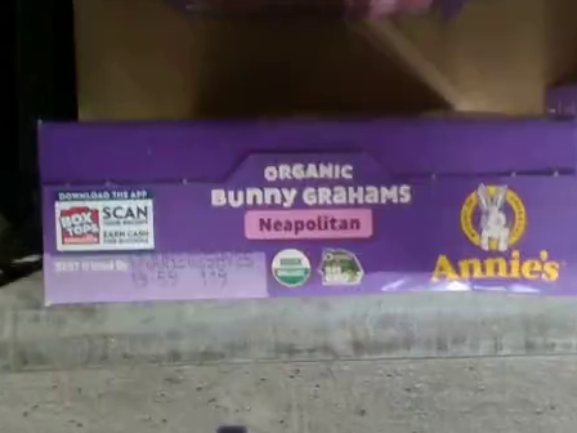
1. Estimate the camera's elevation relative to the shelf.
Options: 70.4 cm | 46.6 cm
46.6 cm
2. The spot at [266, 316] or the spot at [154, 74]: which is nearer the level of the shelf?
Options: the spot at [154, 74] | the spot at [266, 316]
the spot at [266, 316]
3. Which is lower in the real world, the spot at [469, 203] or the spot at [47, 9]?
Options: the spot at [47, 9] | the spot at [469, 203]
the spot at [47, 9]
